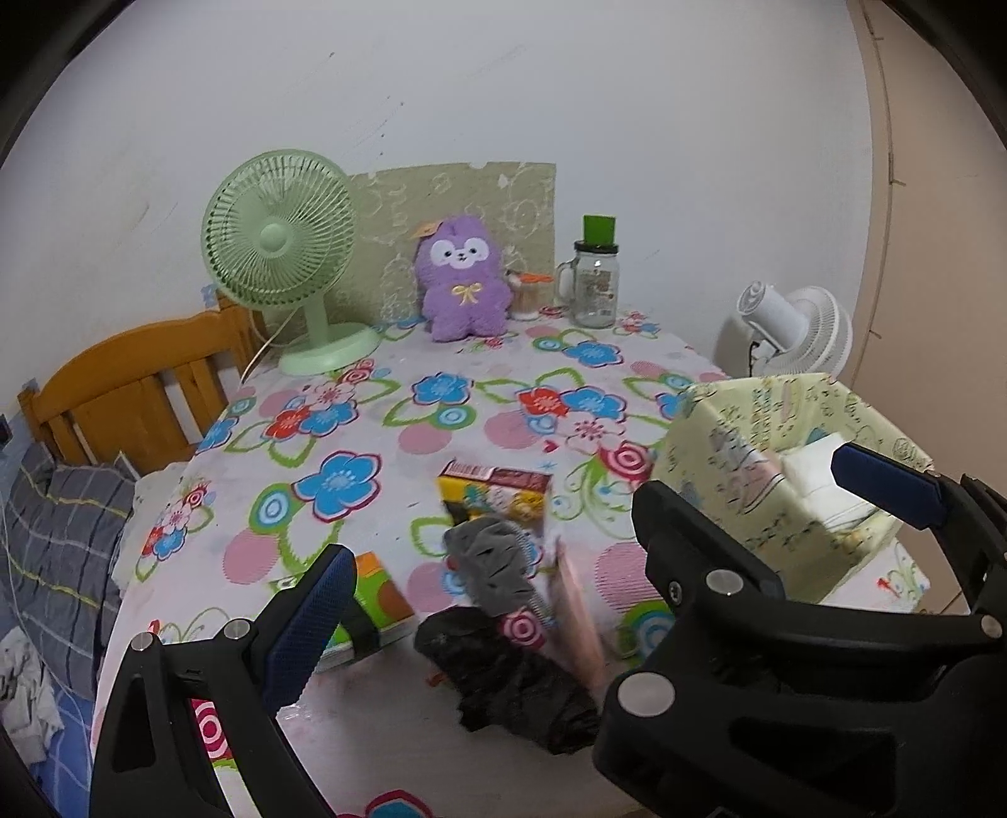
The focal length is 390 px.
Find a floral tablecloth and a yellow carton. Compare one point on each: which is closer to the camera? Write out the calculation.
Floral tablecloth: pixel (378, 441), depth ≈ 36.9 cm
Yellow carton: pixel (498, 491), depth ≈ 24.2 cm
Depths: 24.2 < 36.9
Closer: yellow carton
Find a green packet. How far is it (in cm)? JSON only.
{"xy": [372, 598], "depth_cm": 19.5}
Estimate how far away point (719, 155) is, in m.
0.567
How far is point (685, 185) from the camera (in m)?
0.606
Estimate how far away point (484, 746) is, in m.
0.152
